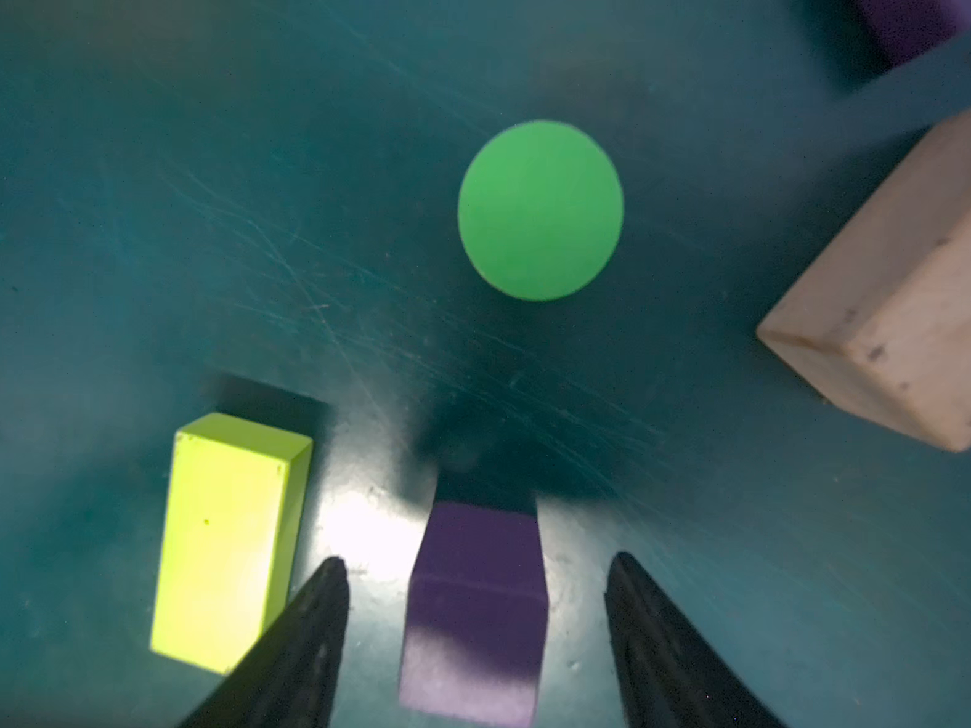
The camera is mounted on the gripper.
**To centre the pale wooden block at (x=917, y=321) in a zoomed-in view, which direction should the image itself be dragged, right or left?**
left

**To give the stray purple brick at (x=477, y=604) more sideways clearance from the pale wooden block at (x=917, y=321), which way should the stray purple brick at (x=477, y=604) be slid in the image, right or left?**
left

